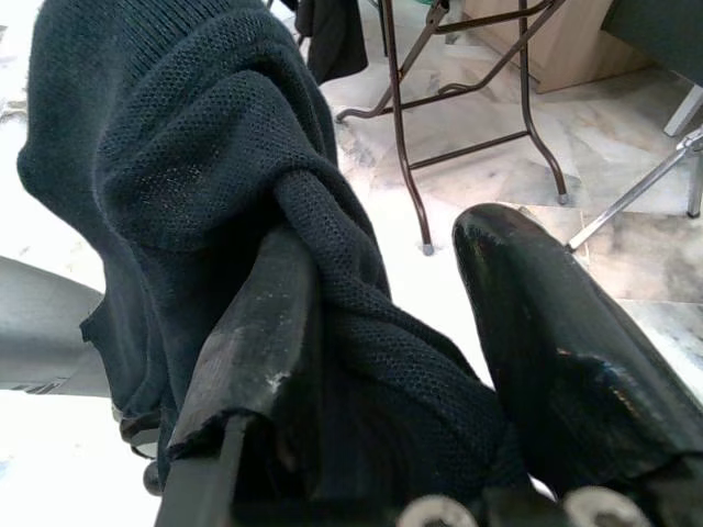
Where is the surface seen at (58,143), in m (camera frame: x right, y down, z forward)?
(-0.079, -0.030, 0.119)

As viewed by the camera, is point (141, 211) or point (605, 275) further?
point (605, 275)

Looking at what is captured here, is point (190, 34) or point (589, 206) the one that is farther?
point (589, 206)

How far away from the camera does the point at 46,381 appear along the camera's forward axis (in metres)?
0.292

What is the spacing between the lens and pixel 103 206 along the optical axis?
0.081 meters

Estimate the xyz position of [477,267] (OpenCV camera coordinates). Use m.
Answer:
(0.023, 0.002, 0.083)

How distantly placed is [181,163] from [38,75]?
0.060 meters

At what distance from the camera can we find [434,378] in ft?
0.225

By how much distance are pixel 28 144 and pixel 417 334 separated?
0.121 meters

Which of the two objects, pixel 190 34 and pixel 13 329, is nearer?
pixel 190 34

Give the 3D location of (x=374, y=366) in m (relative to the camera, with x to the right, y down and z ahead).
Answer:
(0.003, 0.018, 0.071)

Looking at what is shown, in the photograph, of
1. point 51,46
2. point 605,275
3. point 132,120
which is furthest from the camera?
point 605,275

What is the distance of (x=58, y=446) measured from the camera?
804 millimetres

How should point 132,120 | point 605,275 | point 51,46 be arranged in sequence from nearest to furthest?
1. point 132,120
2. point 51,46
3. point 605,275

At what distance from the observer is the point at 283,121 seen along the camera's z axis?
0.265ft

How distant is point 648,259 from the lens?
3.312 feet

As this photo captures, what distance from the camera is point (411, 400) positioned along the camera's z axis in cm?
6.8

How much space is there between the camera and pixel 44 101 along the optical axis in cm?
11.0

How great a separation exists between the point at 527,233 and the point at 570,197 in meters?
1.208

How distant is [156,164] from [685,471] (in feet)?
0.301

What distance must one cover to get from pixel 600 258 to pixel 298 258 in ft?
3.607

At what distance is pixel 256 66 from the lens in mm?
83
